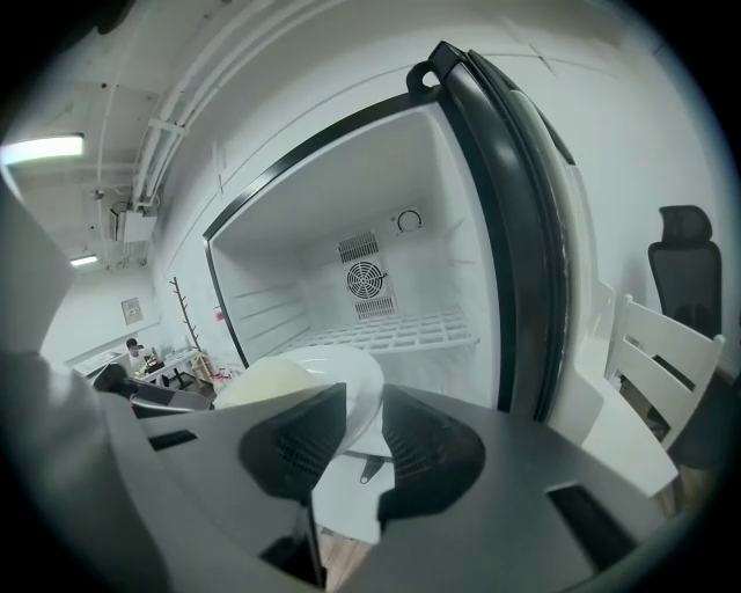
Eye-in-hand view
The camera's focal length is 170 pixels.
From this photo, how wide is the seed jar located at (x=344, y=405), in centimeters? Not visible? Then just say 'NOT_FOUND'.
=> NOT_FOUND
